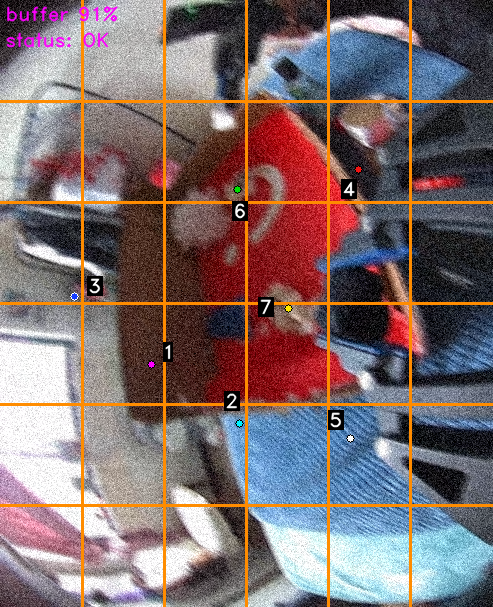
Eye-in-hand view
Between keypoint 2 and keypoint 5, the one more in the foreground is keypoint 5.
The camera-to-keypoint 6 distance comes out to 0.308 metres.
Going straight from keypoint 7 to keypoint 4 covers 0.160 metres.
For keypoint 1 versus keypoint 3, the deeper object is keypoint 3.
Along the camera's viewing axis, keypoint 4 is 0.196 metres out.
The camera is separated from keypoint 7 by 0.197 metres.
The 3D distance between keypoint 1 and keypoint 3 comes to 1.555 metres.
